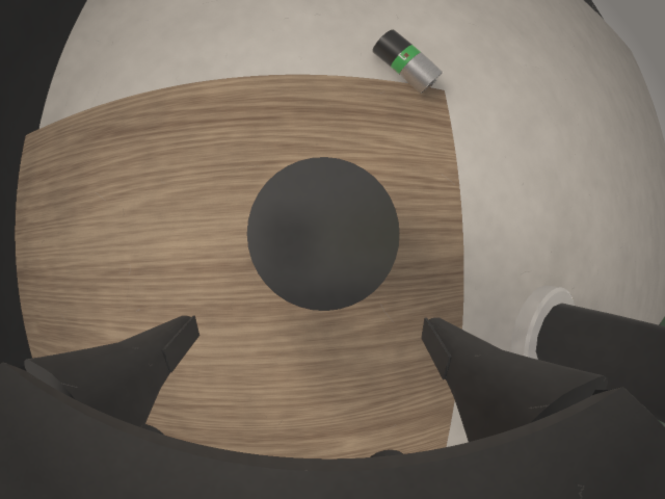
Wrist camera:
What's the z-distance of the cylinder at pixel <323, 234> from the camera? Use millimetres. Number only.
89

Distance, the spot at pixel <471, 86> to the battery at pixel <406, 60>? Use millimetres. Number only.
80

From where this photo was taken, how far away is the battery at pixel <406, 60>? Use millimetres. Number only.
156

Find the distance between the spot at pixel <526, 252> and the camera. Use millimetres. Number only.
201

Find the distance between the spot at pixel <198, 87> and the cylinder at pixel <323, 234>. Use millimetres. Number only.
159

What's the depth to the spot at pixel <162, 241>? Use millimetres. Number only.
154

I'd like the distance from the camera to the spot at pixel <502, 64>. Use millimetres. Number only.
197

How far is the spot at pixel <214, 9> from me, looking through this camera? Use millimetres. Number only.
152

